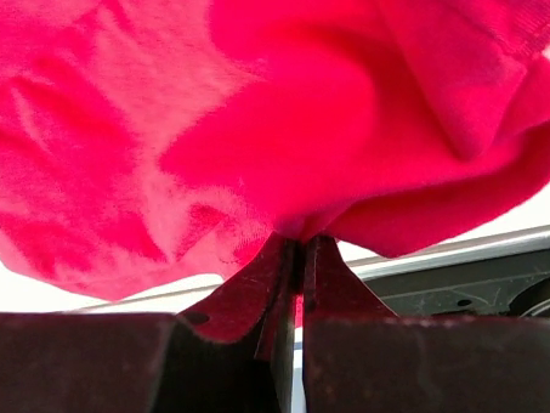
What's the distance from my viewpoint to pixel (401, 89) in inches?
4.8 in
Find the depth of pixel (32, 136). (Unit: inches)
5.4 in
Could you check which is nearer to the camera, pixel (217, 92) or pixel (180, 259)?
pixel (217, 92)
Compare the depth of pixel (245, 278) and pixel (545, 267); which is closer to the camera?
pixel (245, 278)
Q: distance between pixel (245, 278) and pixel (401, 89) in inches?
2.5 in
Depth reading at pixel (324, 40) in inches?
4.6 in
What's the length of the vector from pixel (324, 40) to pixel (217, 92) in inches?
1.3 in
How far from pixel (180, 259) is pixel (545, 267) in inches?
5.4 in
